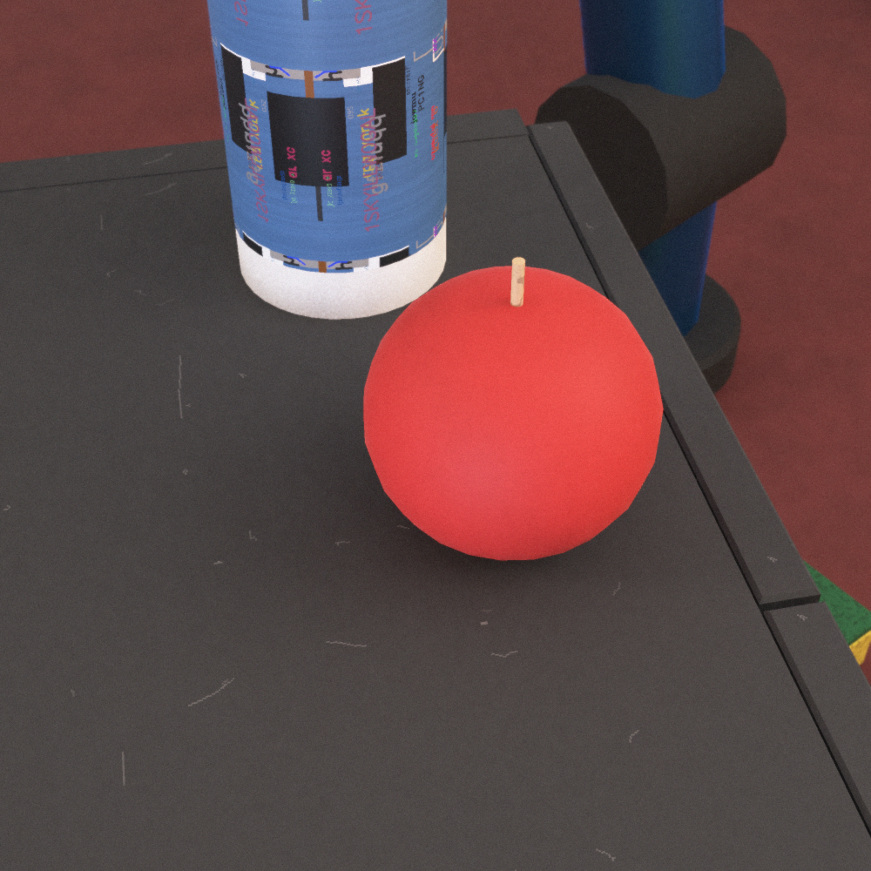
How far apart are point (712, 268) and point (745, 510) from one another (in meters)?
0.651

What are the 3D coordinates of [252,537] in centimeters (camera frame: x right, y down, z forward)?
(-4.1, 2.3, 30.2)

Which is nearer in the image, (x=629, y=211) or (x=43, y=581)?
(x=43, y=581)

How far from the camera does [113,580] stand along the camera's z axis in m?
0.293

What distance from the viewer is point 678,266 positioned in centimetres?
78.0

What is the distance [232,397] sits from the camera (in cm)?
33.7

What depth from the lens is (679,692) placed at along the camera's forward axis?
27.1 cm

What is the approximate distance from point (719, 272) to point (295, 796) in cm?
73.4

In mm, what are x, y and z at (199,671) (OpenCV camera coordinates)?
(-48, 48, 275)

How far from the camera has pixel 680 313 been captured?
2.650 feet

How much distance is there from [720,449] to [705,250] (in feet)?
1.606

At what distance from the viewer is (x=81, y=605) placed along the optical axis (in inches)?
11.35

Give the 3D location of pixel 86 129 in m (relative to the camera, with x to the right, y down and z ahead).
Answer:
(-0.275, -0.241, 1.073)

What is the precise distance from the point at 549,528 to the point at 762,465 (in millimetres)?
549

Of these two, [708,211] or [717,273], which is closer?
[708,211]

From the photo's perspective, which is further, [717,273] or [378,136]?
[717,273]

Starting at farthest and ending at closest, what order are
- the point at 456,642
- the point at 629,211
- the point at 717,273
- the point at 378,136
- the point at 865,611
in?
the point at 717,273, the point at 629,211, the point at 865,611, the point at 378,136, the point at 456,642

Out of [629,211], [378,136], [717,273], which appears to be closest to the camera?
[378,136]

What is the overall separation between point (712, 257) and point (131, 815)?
2.494ft

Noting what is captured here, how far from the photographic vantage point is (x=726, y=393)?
0.838 m

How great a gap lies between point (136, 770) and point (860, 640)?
484 mm

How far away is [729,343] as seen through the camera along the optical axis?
82.1cm

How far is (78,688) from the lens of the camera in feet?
0.894
